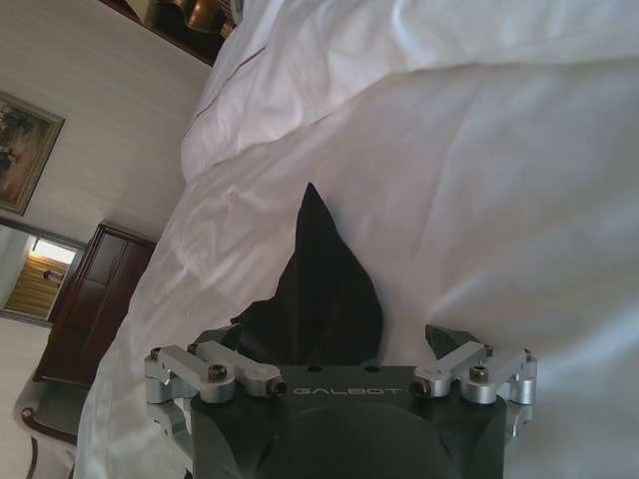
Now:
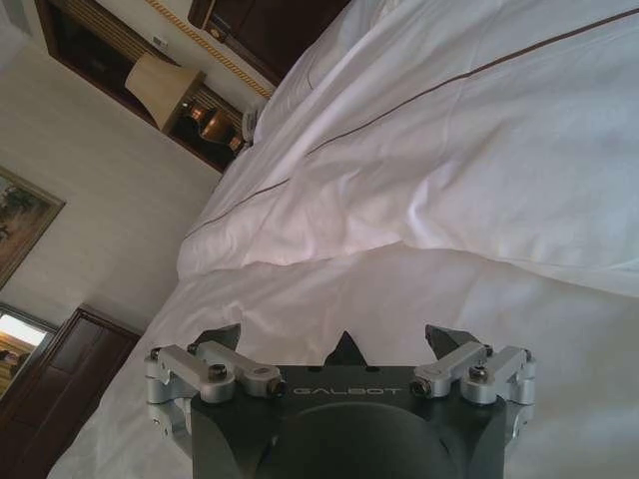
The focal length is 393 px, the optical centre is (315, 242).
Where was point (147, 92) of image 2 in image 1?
out of view
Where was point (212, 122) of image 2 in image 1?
[197, 6]
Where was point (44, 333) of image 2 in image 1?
[74, 251]
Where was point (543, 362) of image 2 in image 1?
[553, 165]
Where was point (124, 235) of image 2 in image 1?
[130, 148]
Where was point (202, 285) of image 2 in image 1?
[204, 181]
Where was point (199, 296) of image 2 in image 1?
[201, 191]
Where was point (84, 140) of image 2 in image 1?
[67, 47]
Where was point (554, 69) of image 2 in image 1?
out of view
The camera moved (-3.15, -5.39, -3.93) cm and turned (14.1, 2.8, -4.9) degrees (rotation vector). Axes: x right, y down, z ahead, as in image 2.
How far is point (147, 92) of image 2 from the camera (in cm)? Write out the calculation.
In image 1: out of view, so can't triangulate
Estimated depth ~ 216.4 cm
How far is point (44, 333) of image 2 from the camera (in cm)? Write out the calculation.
In image 1: (74, 251)
Lens distortion: small
Corrected for the turn = (74, 251) rotated by (-14.1, -2.8, 4.9) degrees = (35, 329)
Shift in x = 35 - 44 = -9 px, too small to triangulate
Estimated depth ~ 290.8 cm
